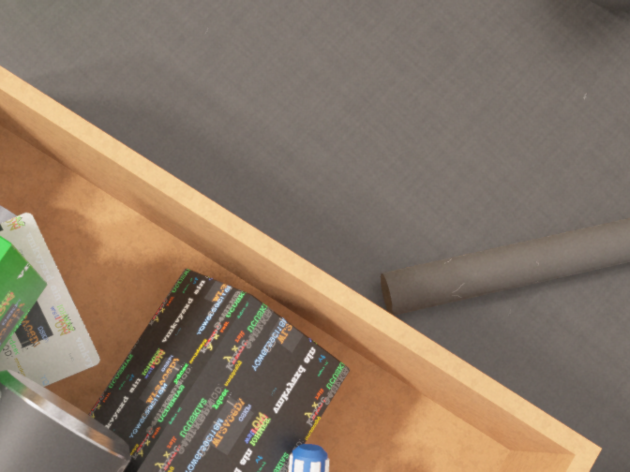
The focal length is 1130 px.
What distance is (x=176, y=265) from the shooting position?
25.33 inches

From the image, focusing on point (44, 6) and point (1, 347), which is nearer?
point (1, 347)

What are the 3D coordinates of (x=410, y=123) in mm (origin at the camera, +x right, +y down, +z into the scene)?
(57, -67, 673)

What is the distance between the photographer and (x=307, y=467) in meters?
0.559

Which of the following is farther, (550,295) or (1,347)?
(550,295)

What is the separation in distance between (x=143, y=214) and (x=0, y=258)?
0.566ft

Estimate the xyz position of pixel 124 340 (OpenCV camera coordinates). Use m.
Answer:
(-0.107, 0.059, 0.634)

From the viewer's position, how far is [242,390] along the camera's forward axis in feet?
1.803

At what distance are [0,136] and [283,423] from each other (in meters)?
0.237

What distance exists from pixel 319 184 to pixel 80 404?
18.4 centimetres

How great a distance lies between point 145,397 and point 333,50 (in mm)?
245

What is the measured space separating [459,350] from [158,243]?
0.602 feet

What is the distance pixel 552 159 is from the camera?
2.222ft

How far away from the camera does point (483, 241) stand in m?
0.665

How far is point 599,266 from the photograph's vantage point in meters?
0.650

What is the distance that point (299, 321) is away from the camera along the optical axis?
64.4 centimetres

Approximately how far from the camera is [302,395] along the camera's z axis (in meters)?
0.570

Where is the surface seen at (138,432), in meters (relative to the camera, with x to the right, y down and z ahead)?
(-0.085, 0.094, 0.543)

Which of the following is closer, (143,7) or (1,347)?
(1,347)

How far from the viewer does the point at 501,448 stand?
0.642m

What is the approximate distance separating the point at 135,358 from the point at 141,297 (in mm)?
62
